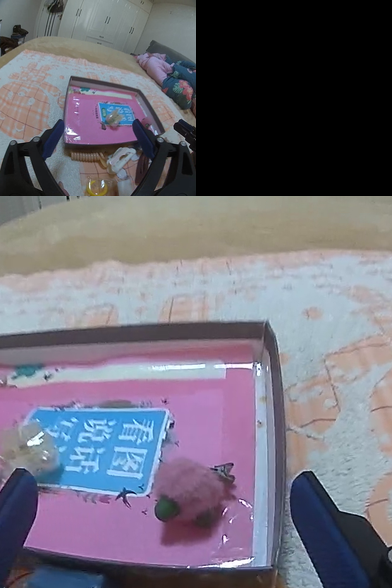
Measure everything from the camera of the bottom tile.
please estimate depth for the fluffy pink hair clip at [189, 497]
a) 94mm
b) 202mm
b

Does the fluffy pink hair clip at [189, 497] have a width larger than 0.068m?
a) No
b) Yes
a

